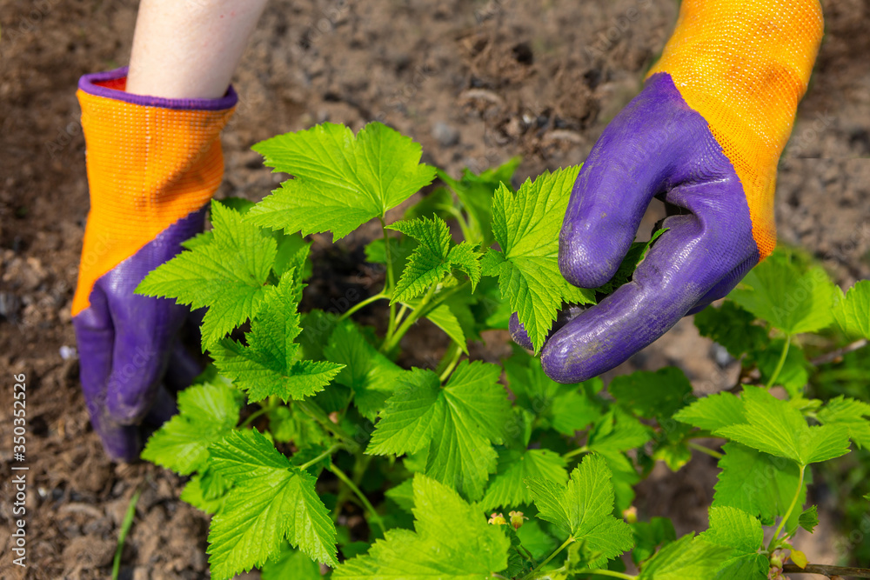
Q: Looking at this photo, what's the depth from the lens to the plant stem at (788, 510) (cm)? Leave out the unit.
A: 36.1
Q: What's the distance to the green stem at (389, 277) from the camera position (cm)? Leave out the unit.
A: 38.3
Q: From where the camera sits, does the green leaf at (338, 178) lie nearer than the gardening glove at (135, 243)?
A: Yep
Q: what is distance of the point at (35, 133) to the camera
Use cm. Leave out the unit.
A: 59.6
